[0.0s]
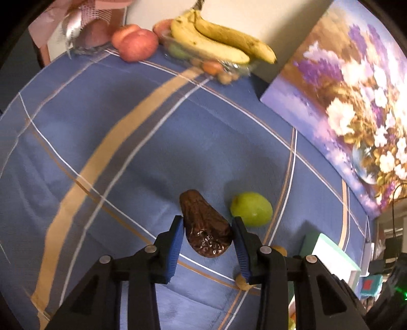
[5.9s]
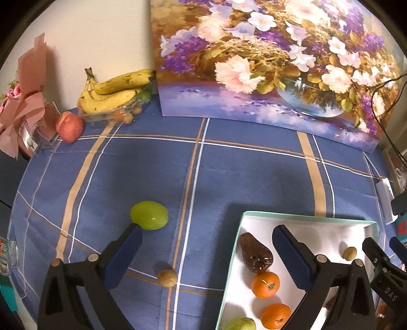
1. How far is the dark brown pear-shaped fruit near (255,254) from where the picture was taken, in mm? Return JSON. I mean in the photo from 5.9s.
{"answer_mm": 156}
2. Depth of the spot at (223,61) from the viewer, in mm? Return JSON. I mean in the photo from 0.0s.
{"answer_mm": 208}
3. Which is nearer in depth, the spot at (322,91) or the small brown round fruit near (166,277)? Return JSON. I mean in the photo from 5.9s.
{"answer": "small brown round fruit near (166,277)"}
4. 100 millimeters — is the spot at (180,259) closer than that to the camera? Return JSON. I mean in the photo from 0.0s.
{"answer": false}
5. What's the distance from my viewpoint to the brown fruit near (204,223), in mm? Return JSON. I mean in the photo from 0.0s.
{"answer_mm": 108}
